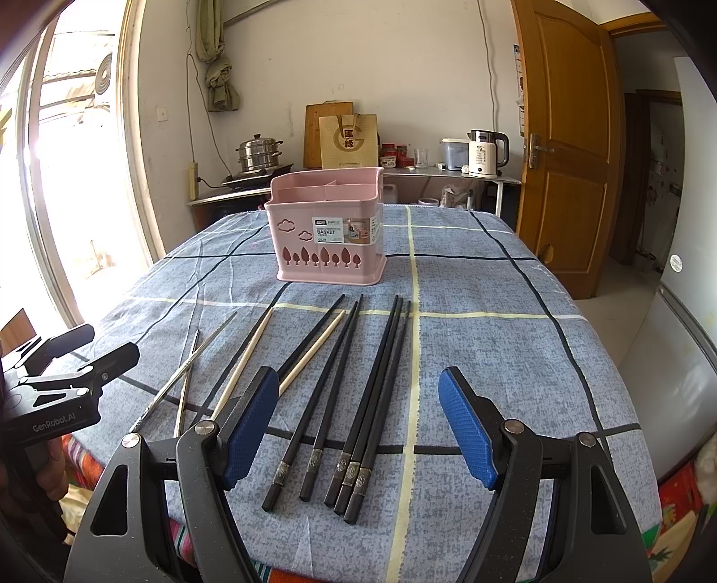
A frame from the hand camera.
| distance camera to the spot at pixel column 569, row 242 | 124.6 centimetres |
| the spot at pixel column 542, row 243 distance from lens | 127.1 centimetres |
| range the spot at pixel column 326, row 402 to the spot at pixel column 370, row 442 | 5.2 centimetres |
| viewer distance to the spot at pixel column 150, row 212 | 113.5 centimetres |
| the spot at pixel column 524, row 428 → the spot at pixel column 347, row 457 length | 12.7 centimetres |
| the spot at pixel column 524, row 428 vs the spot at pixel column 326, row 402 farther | The spot at pixel column 326, row 402 |
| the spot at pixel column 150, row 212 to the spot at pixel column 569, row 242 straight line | 238.4 centimetres |
